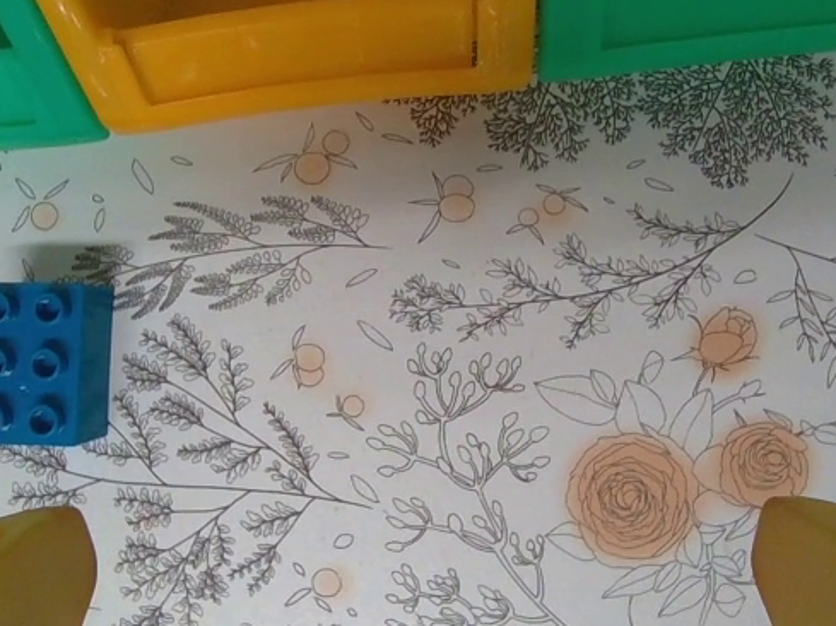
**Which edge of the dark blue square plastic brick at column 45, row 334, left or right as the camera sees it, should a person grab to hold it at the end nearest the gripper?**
Right.

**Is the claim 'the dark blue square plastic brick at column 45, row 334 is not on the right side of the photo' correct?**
Yes.

